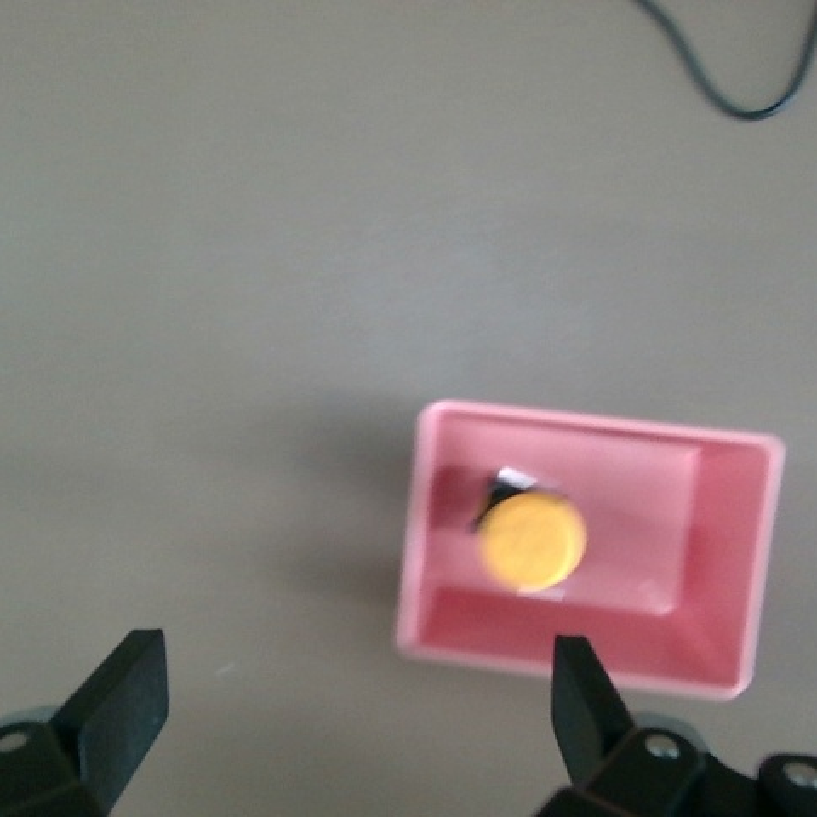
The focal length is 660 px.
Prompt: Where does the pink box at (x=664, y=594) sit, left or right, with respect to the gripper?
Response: right

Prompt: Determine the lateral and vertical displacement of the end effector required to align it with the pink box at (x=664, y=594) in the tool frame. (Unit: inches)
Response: 5.7 to the right and 2.2 down

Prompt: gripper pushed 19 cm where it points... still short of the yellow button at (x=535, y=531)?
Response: no

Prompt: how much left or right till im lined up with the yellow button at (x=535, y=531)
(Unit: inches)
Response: 2.4 to the right

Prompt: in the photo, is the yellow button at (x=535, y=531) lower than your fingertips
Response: no

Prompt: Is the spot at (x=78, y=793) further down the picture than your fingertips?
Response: yes

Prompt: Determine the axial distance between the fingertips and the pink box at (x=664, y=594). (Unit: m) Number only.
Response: 0.171

